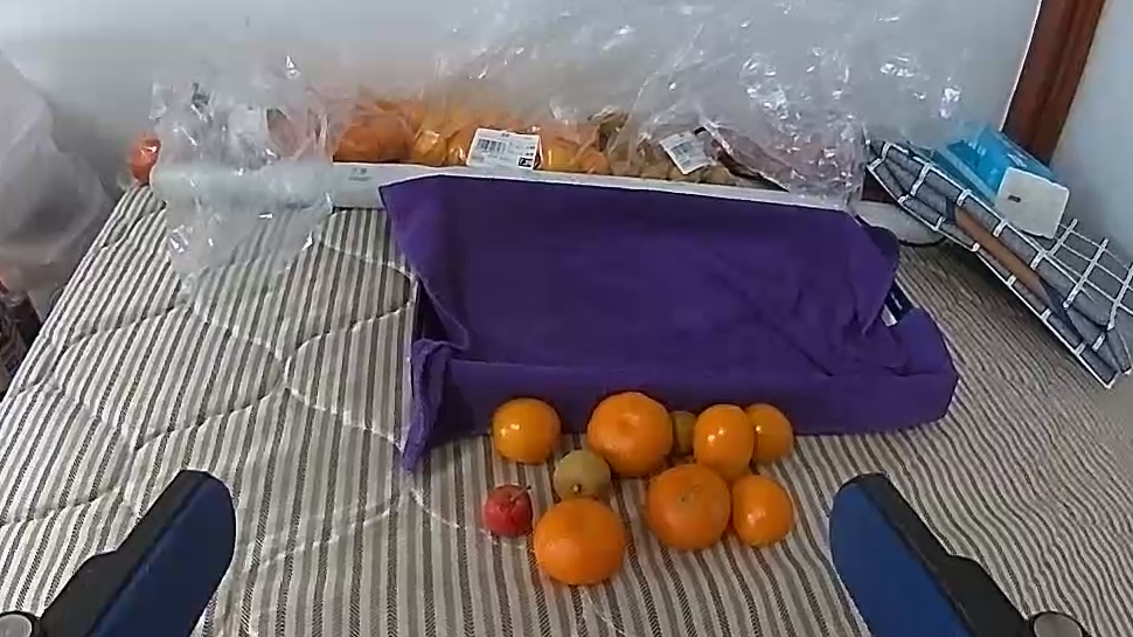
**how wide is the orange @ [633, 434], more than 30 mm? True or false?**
true

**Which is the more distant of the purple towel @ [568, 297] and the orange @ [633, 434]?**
The purple towel.

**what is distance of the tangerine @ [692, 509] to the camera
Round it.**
31 cm.

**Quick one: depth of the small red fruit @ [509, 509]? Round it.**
Around 31 cm.

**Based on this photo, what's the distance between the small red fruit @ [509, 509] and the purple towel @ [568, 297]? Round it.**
I get 18 cm.

